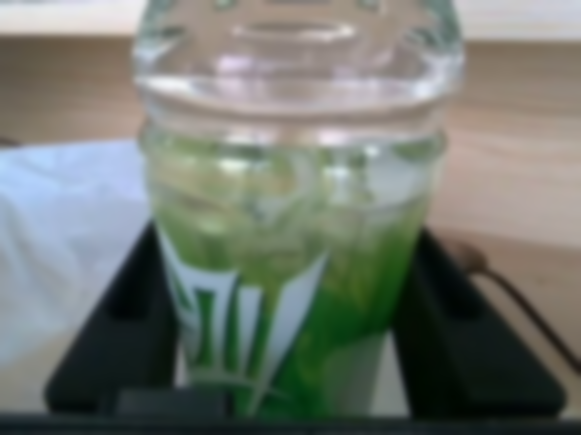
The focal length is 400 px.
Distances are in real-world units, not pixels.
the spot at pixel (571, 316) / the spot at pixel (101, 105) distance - 39.6cm.
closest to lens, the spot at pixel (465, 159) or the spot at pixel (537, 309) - The spot at pixel (537, 309).
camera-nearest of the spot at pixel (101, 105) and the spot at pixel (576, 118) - The spot at pixel (576, 118).
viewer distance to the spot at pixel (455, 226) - 33.8cm.
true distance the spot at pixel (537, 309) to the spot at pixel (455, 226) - 9.1cm.
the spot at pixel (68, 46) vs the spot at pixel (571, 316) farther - The spot at pixel (68, 46).
